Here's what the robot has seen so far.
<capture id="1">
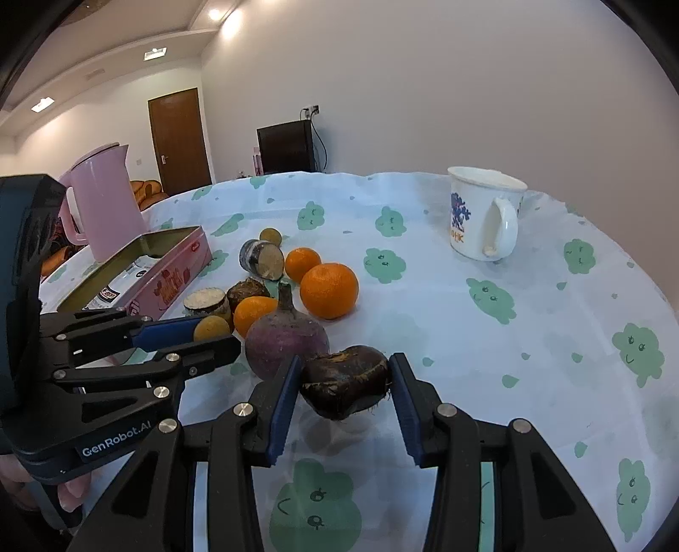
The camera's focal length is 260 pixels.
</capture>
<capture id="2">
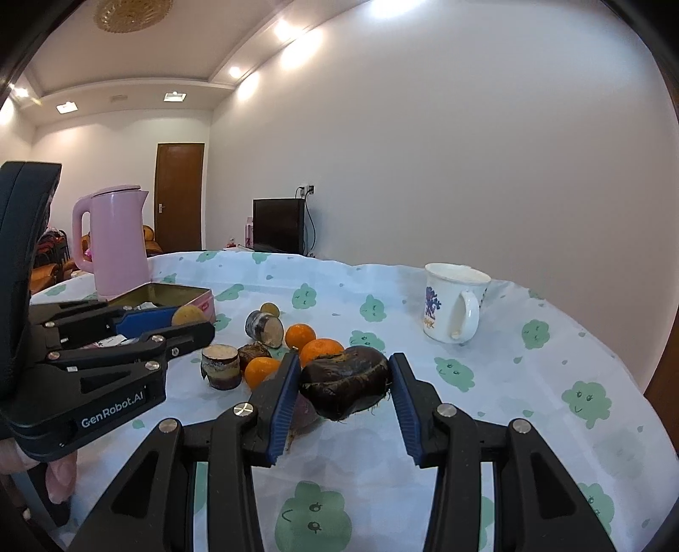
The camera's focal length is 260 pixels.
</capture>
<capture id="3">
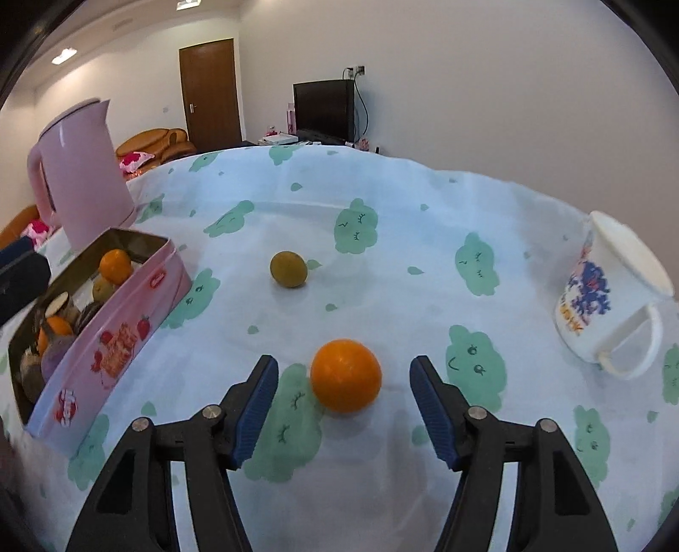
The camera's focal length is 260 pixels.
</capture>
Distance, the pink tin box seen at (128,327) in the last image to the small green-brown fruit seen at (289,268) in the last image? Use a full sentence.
Measured in 3D, the distance from the pink tin box seen at (128,327) in the last image to the small green-brown fruit seen at (289,268) in the last image is 13.2 cm.
